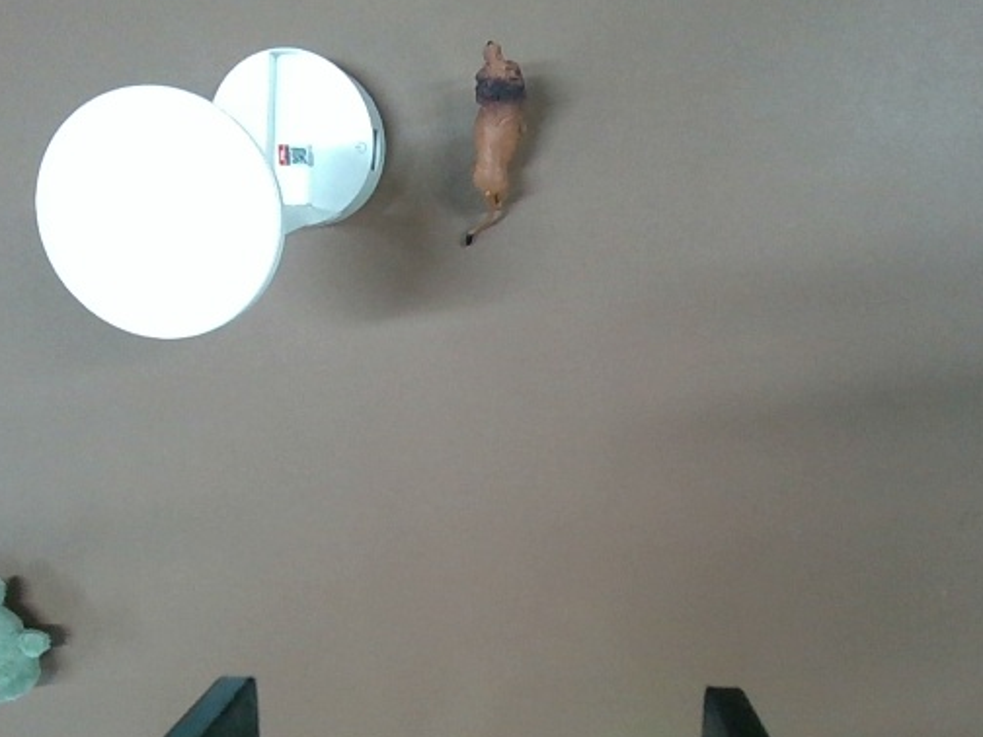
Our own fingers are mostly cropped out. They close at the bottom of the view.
1. I need to know whether the lamp at pixel (160, 207) is less than 10 cm from the hand's fingertips.
(A) Yes
(B) No
B
2. If the hand keeps moving straight where it points, how far until the fingertips are level with the statue at pixel (498, 137)?
(A) 19.2 cm
(B) 10.4 cm
(C) 35.6 cm
(D) 5.6 cm
C
